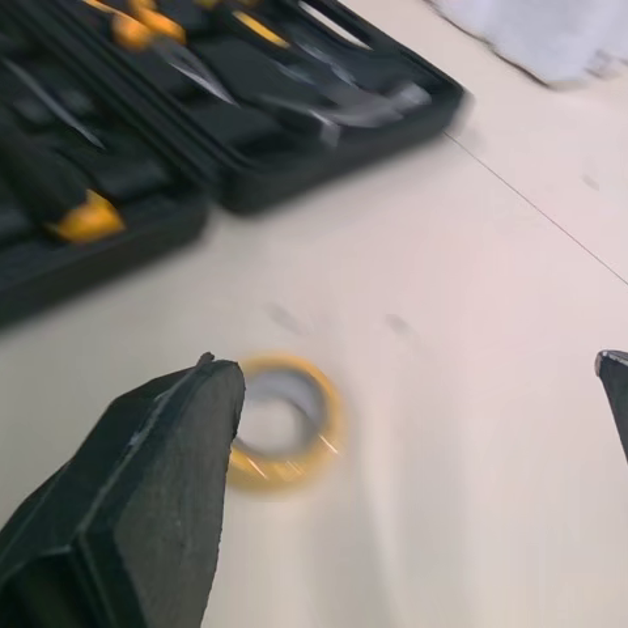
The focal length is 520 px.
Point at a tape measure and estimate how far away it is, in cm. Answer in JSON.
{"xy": [292, 380], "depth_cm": 18.8}
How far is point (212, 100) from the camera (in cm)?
26.6
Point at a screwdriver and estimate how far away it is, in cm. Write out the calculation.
Position in the image: (54, 192)
Opposite edges: (16, 193), (54, 157)
Size in the image = √((54 - 16)² + (193 - 157)²) = 52 px
True size ≈ 2.0 cm
Distance from the camera = focal length × true size / size in the image = 520 × 2.0 / 52 = 20.0 cm
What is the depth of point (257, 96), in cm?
27.2
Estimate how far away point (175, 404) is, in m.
0.073
